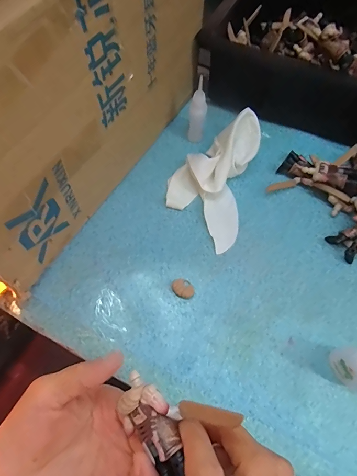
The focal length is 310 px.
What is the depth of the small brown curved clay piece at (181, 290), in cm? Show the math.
Opposite edges: (171, 289), (194, 289)
Physical size ≈ 2.4 cm
Size in pixels = 194 − 171 = 23 px
Distance = focal length × physical size / size in pixels = 310 × 2.4 / 23 = 32.3 cm
